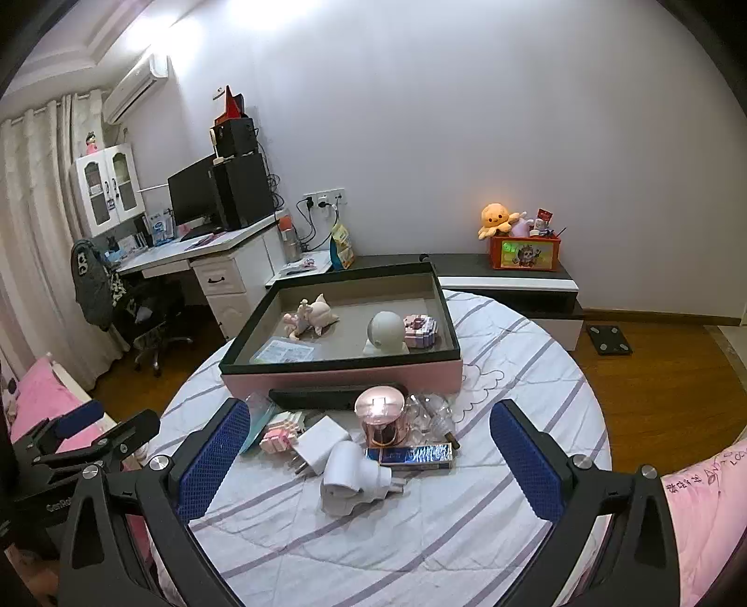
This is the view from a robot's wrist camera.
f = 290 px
Q1. The rose-gold jar near column 379, row 407 is fixed in place; which horizontal direction should the orange plush near column 496, row 218 be shifted to reach it?
A1. left

Q2. As seen in the frame, should the orange plush near column 496, row 218 be carried up or down to reach the rose-gold jar near column 379, row 407?
A2. down

Q3. Does the rose-gold jar near column 379, row 407 have a width above 7.8 cm?
A3. no

